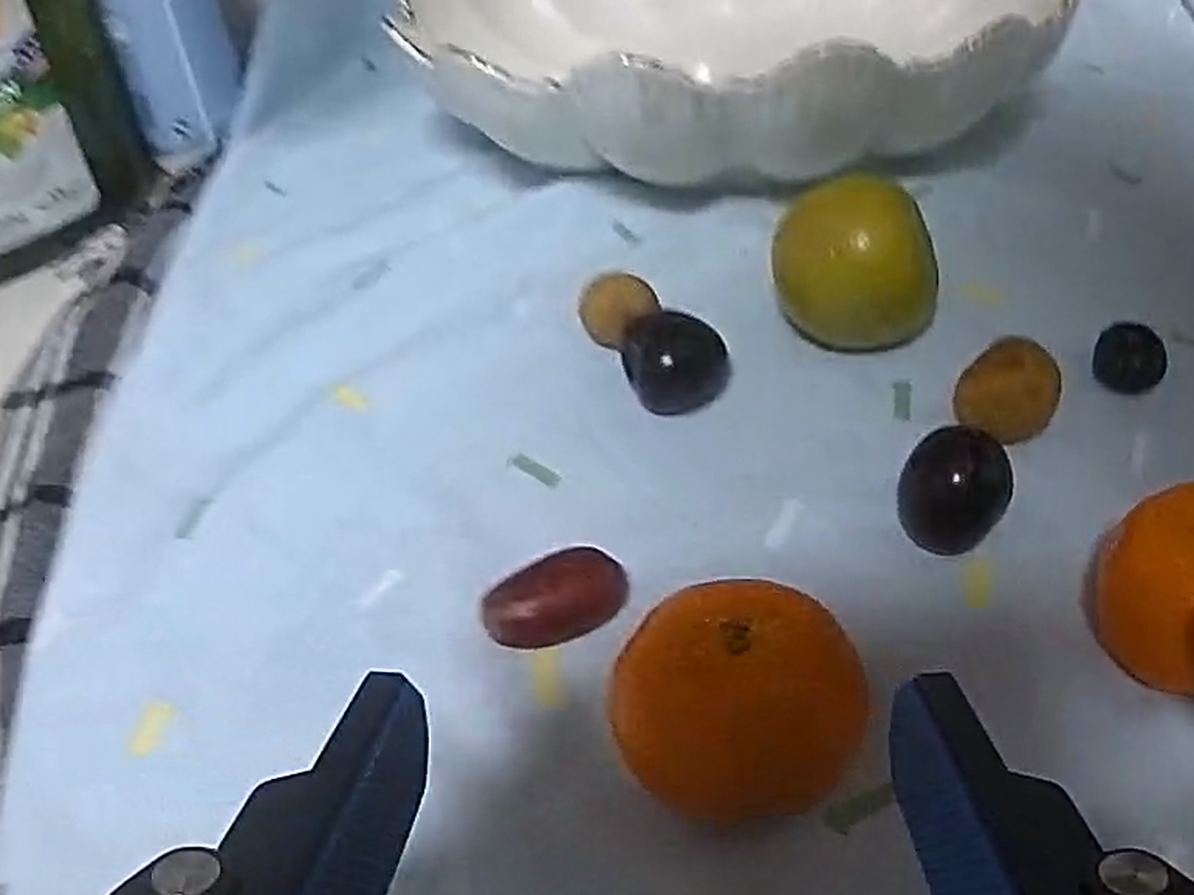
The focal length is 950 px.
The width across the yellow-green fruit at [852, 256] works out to 0.044 m.
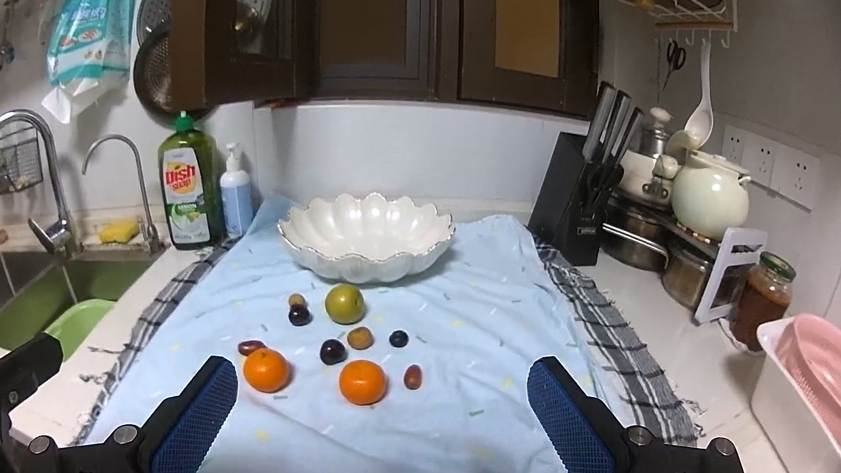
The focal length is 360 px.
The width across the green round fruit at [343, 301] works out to 0.047 m.
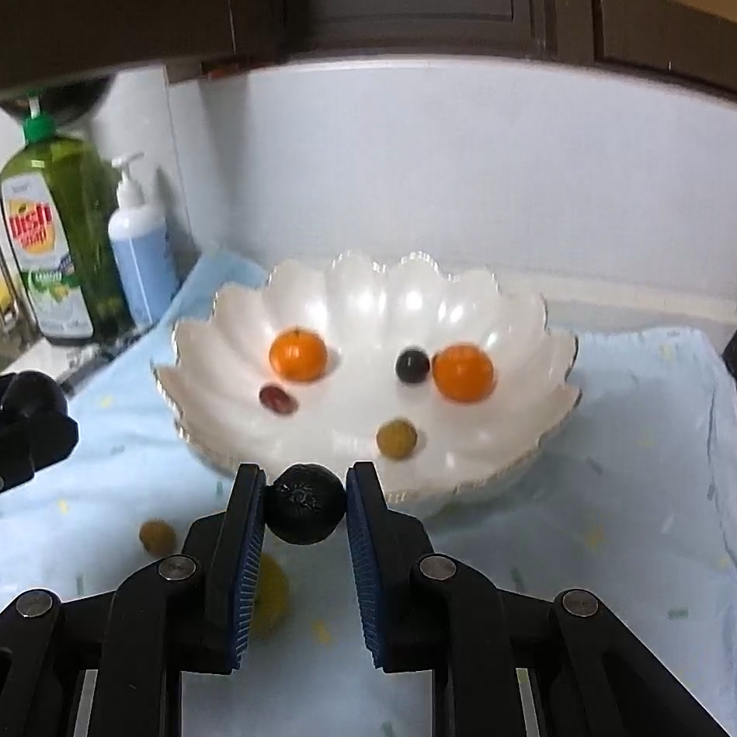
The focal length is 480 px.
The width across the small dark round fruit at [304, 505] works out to 0.022 m.
